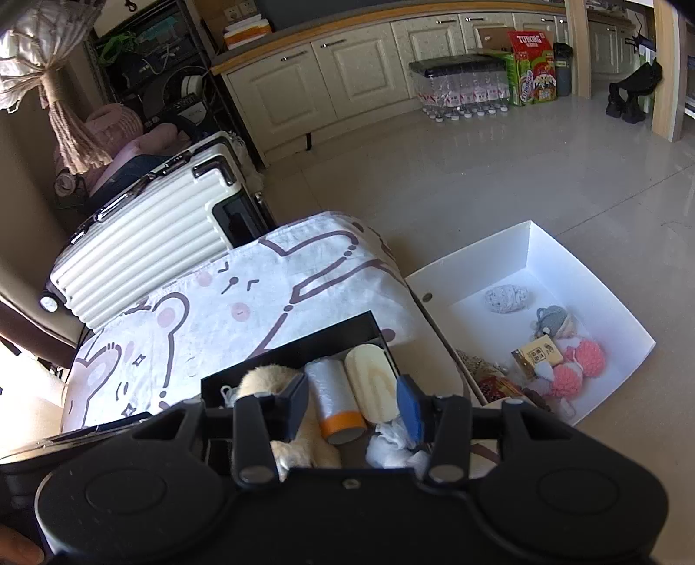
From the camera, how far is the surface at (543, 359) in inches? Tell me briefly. About 16.4 inches from the camera.
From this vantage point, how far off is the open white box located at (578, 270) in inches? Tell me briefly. Somewhere near 16.6 inches.
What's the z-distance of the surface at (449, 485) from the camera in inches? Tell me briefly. 2.1 inches or so.
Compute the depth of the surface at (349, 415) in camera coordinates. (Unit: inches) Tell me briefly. Its depth is about 10.5 inches.
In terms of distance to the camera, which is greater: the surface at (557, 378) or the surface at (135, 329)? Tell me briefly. The surface at (135, 329) is further.
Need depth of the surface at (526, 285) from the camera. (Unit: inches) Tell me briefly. Its depth is about 20.3 inches.
